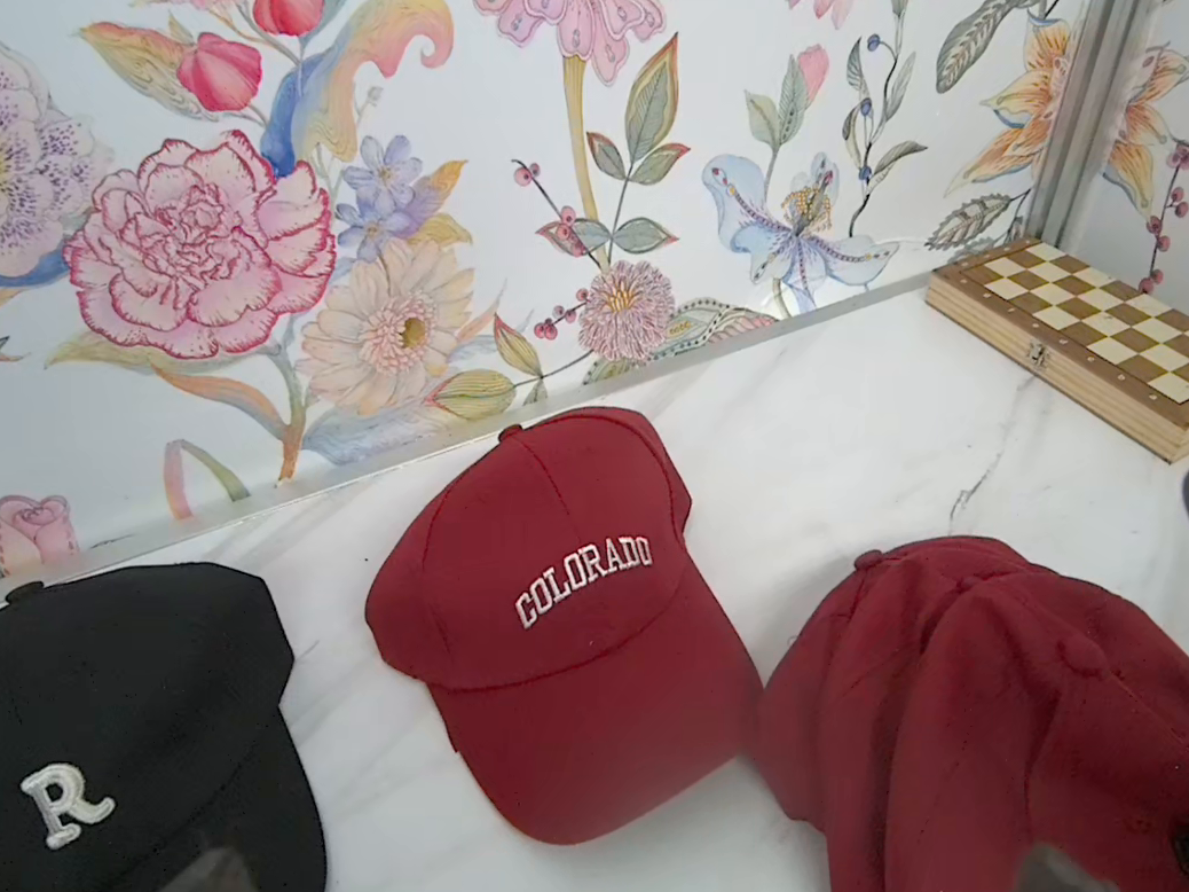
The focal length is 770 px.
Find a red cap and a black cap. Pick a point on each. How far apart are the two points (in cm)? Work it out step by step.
Red cap: at (557, 623), depth ≈ 38.5 cm
Black cap: at (84, 746), depth ≈ 32.8 cm
Offset in the image plane ≈ 19.9 cm
Depth offset = 38.5 − 32.8 = 5.7 cm
Total distance = √(offset in the image plane² + depth offset²) = √(19.9² + 5.7²) = 20.7 cm
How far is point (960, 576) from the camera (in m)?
0.359
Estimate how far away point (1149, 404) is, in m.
0.532
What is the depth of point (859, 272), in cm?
74.3
